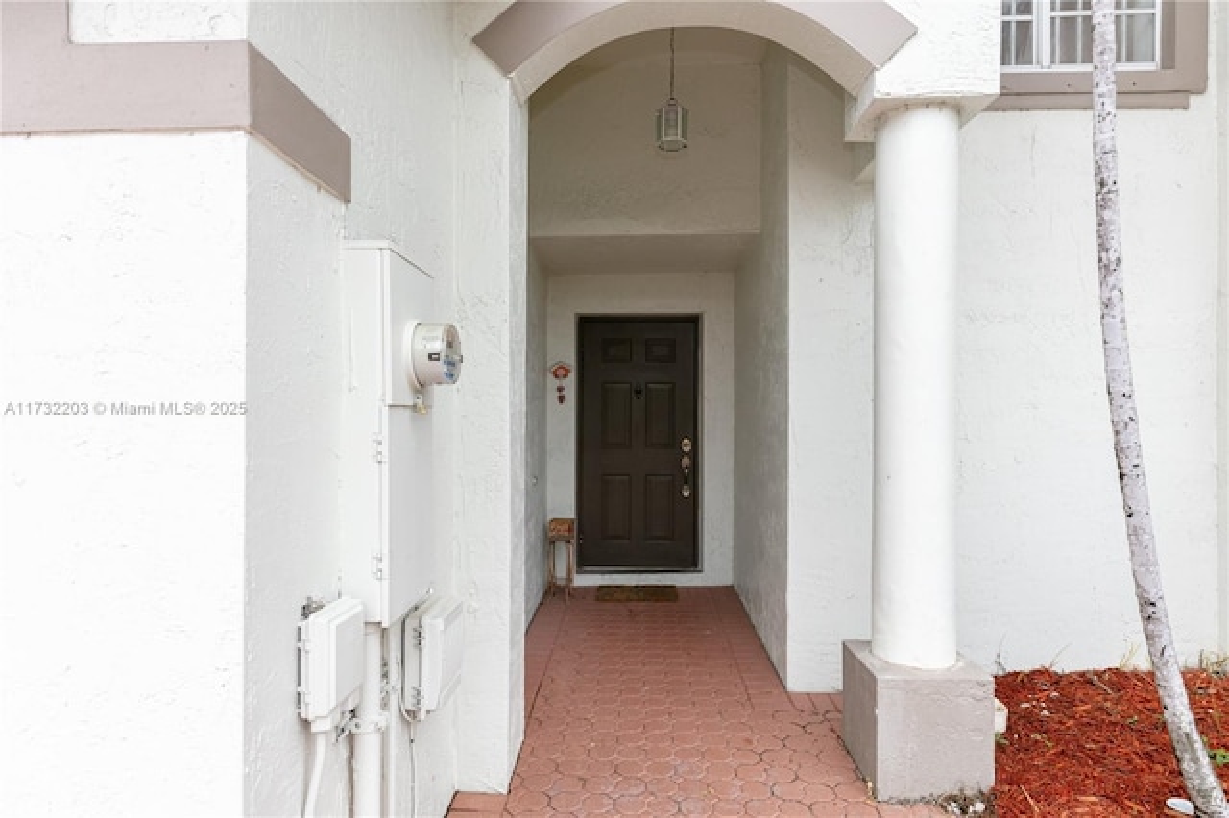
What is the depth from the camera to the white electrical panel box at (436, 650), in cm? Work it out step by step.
Opposite edges: (433, 595), (433, 712)
Physical size across the line of sight ≈ 38.1 cm
Size in pixels = 712 - 595 = 117 px
Focal length ≈ 700 px
Distance from the camera = focal length * physical size / size in pixels = 700 * 38.1 / 117 = 227.9 cm
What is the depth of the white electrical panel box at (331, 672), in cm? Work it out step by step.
Opposite edges: (330, 603), (328, 728)
Physical size across the line of sight ≈ 30.5 cm
Size in pixels = sqrt((330 - 328)^2 + (728 - 603)^2) = 125 px
Distance from the camera = focal length * physical size / size in pixels = 700 * 30.5 / 125 = 170.8 cm
